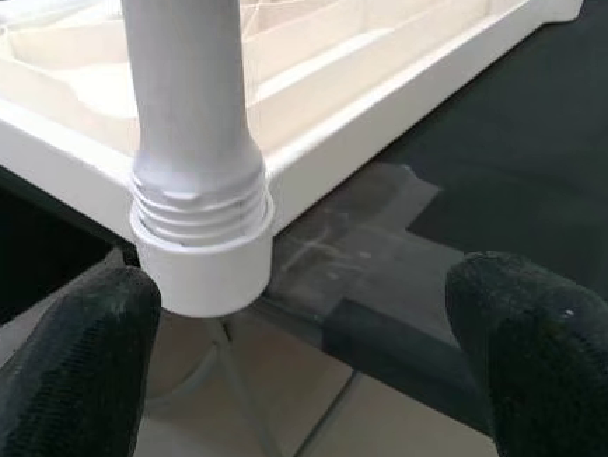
**How much distance separates the camera from the point at (390, 317) (m)? No need to be exact. Digits only.**
0.22

**the leg near (199, 196) further than 0.089 metres from cam**
Yes.

**does the point at (258, 317) sit closer to the lens than the point at (593, 157) does**
Yes.

**Let me know the depth of the point at (510, 93). (Unit: m) No need to be exact. Digits only.**
0.39

**which is deeper the point at (563, 157) or the point at (506, 345)**
point at (563, 157)

